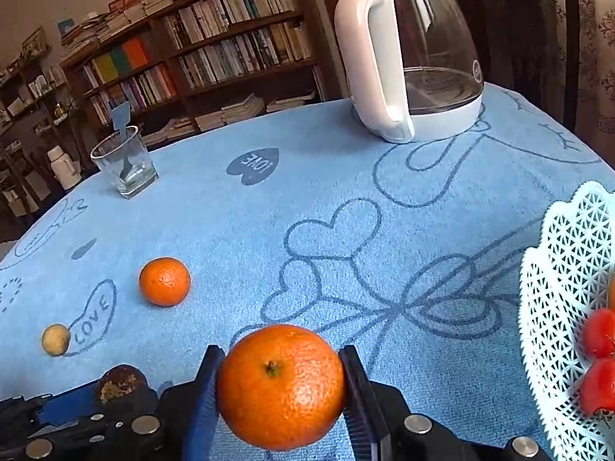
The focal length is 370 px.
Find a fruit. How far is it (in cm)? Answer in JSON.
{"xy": [280, 383], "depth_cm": 9.3}
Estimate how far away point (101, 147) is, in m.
0.441
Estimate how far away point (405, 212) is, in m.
0.257
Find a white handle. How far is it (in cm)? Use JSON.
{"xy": [366, 24], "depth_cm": 23.2}
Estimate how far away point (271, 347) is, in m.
0.101
